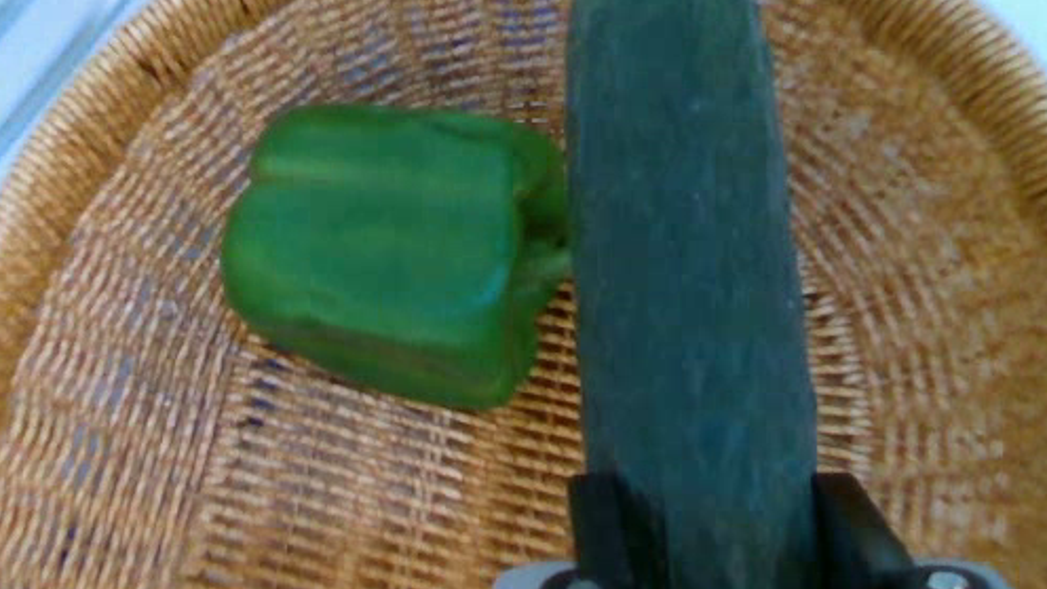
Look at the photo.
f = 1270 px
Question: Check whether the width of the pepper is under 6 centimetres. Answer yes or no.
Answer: no

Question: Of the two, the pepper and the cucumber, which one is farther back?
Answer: the pepper

